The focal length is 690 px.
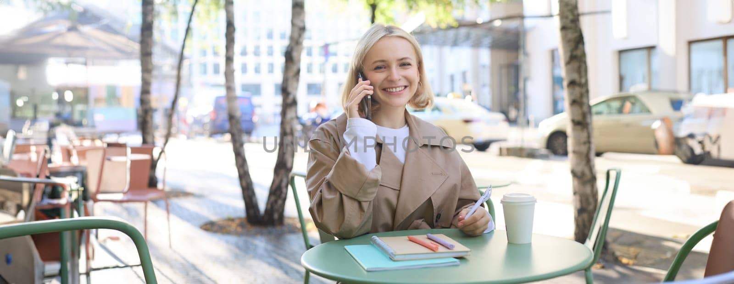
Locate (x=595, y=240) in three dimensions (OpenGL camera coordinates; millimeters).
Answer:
(1051, -453, -3170)

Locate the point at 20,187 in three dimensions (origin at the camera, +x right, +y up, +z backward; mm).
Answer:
(-1895, -247, -3766)

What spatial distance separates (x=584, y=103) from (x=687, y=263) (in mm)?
1358

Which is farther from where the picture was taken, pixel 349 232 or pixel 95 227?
pixel 349 232

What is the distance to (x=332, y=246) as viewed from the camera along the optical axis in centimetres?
206

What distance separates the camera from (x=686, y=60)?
9.80 meters

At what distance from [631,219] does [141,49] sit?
22.2 feet

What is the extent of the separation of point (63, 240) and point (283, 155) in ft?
12.2

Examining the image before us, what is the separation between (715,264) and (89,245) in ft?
14.1

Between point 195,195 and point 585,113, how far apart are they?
20.6 feet

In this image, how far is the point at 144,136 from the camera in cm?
967

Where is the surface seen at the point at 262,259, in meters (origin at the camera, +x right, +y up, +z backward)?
(-0.84, -0.95, -5.53)

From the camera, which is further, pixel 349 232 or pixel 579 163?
pixel 579 163

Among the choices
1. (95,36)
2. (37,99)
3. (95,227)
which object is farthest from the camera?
(37,99)

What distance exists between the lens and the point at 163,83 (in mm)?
20719

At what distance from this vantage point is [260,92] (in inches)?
2899

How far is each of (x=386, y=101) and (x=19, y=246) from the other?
1.95 m

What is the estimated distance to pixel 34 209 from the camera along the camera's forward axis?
3.93m

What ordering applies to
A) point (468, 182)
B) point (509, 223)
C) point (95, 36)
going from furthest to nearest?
1. point (95, 36)
2. point (468, 182)
3. point (509, 223)

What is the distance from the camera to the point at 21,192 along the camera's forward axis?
12.4 feet

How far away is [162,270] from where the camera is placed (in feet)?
17.0

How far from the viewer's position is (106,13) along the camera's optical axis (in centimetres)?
1136

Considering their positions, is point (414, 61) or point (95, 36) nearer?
point (414, 61)
